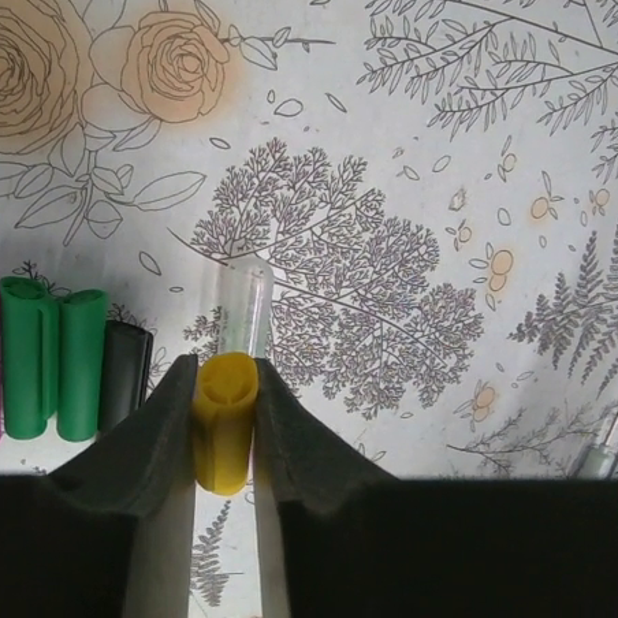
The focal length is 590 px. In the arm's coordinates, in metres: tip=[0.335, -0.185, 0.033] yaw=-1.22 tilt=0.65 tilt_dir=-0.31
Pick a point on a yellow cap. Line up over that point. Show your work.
Yellow cap: at (223, 395)
Spot straight below the gripper: (189, 328)
Error right in the picture ≈ -0.015 m (measured parallel to the ground, though from here the point appears right of the landing spot)
Error up in the picture ≈ 0.014 m (measured parallel to the ground, though from here the point appears below the landing spot)
Picture right, in the arm's axes = (cos(yaw), sin(yaw)) = (cos(-1.22), sin(-1.22)) = (0.344, -0.939)
Picture up, in the arm's axes = (-sin(yaw), cos(yaw)) = (0.939, 0.344)
Move = error right × picture right + error up × picture up = -0.015 × (0.344, -0.939) + 0.014 × (0.939, 0.344) = (0.008, 0.019) m
Goal = tip + move = (0.335, -0.185) + (0.008, 0.019) = (0.343, -0.166) m
Length of the move = √(0.008² + 0.019²) = 0.021 m
Lined up to begin with (within 0.02 m)? 0.021 ≥ 0.02, so no
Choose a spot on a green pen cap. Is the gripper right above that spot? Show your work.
Green pen cap: at (30, 309)
Spot straight below the gripper: (189, 328)
Error right in the picture ≈ -0.044 m
Error up in the picture ≈ 0.018 m
Picture right, in the arm's axes = (cos(yaw), sin(yaw)) = (cos(-1.22), sin(-1.22)) = (0.344, -0.939)
Picture up, in the arm's axes = (-sin(yaw), cos(yaw)) = (0.939, 0.344)
Move = error right × picture right + error up × picture up = -0.044 × (0.344, -0.939) + 0.018 × (0.939, 0.344) = (0.002, 0.048) m
Goal = tip + move = (0.335, -0.185) + (0.002, 0.048) = (0.337, -0.137) m
Length of the move = √(0.002² + 0.048²) = 0.048 m
Lined up (within 0.02 m)? 0.048 ≥ 0.02, so no
